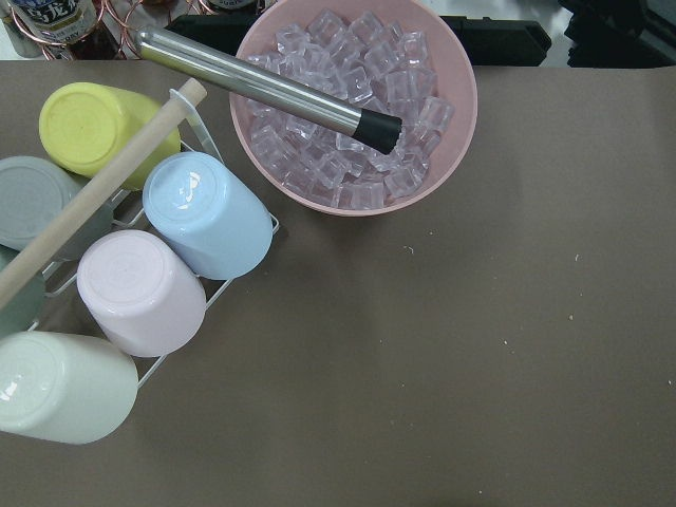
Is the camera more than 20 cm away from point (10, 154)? Yep
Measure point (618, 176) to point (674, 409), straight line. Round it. roughly 23 cm
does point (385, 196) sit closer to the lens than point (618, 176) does Yep
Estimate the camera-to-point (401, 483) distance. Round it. I'd say 44 cm.
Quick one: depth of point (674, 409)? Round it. Depth: 47 cm.
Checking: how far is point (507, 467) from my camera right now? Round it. About 45 cm from the camera.
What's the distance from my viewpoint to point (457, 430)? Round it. 45 cm or so.
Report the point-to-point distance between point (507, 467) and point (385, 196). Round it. My estimate is 27 cm.
